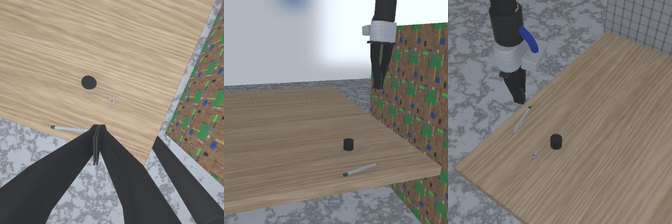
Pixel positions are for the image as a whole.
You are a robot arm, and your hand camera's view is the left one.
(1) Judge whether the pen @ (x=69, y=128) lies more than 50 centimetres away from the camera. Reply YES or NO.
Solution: NO
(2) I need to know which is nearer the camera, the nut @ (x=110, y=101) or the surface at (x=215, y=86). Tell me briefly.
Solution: The nut @ (x=110, y=101).
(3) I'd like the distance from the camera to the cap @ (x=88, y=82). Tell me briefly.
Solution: Looks like 29.8 centimetres.
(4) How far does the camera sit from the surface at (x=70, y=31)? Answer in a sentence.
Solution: The surface at (x=70, y=31) sits about 30.9 centimetres away.
